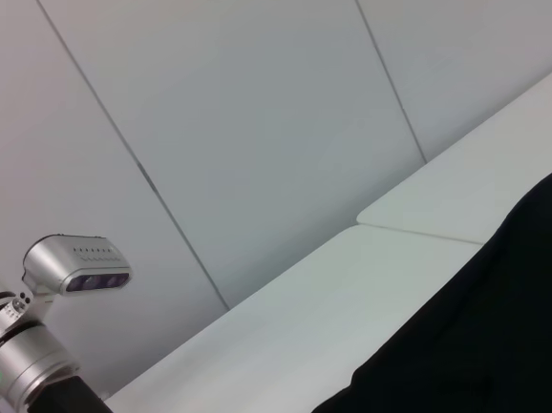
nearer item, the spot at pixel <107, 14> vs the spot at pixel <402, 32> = the spot at pixel <107, 14>
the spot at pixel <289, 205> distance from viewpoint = 33.5 inches
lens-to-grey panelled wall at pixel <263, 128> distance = 32.1 inches
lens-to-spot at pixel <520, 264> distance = 20.5 inches
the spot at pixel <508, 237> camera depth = 22.2 inches
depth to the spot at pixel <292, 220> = 33.8 inches
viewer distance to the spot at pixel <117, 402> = 27.2 inches
